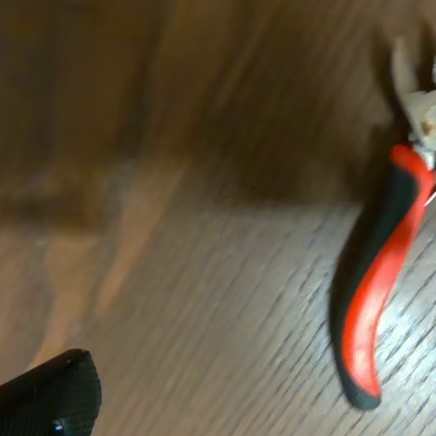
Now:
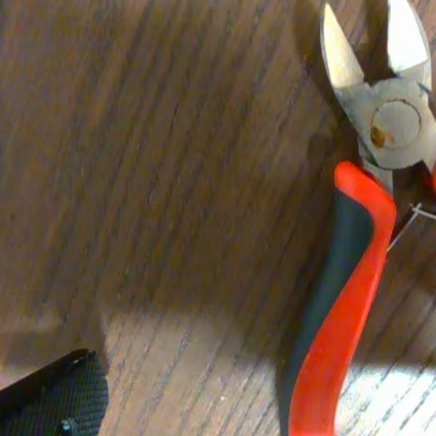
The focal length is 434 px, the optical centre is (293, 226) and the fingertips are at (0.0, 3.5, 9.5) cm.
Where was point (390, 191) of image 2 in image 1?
[429, 164]
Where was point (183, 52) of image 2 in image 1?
[291, 60]
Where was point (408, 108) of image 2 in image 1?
out of view
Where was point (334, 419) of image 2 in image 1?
[374, 330]
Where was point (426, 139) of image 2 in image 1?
out of view
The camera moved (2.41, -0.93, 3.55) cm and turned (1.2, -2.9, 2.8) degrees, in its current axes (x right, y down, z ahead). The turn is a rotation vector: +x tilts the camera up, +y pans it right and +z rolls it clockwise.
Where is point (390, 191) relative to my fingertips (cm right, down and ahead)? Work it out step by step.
Match in image 1: (429, 164)
Lens distortion: small
Corrected for the turn = (429, 164) rotated by (-1.2, 2.9, -2.8) degrees = (450, 165)
Disparity in x = 450 - 390 = 60 px
Pixels from centre = 450 - 293 = 157 px
Depth = (focal length · move right - pixels from centre · move ahead) / disparity = (434 · 2.41 - 157 · 3.55) / 60 = (1045.94 - 557.35) / 60 = 488.59 / 60 = 8.1 cm
Right of the camera = (x - centre x) · depth / focal length = (390 - 293) · 8.1 / 434 = 1.8 cm
Down from the camera = (y - centre y) · depth / focal length = (191 - 226) · 8.1 / 434 = -0.7 cm
Offset = (right, down, depth) - fingertips = (1.8, -0.7, 8.1) - (0.0, 3.5, 9.5) = (1.8, -4.2, -1.4) cm
Would the fingertips close on that exact spot? no
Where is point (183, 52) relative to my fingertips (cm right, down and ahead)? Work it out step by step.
Match in image 1: (291, 60)
Lens distortion: small
Corrected for the turn = (291, 60) rotated by (-1.2, 2.9, -2.8) degrees = (305, 70)
Disparity in x = 305 - 183 = 122 px
Pixels from centre = 305 - 293 = 12 px
Depth = (focal length · move right - pixels from centre · move ahead) / disparity = (434 · 2.41 - 12 · 3.55) / 122 = (1045.94 - 42.6) / 122 = 1003.34 / 122 = 8.2 cm
Right of the camera = (x - centre x) · depth / focal length = (183 - 293) · 8.2 / 434 = -2.1 cm
Down from the camera = (y - centre y) · depth / focal length = (52 - 226) · 8.2 / 434 = -3.3 cm
Offset = (right, down, depth) - fingertips = (-2.1, -3.3, 8.2) - (0.0, 3.5, 9.5) = (-2.1, -6.8, -1.3) cm
Would the fingertips close on that exact spot? no
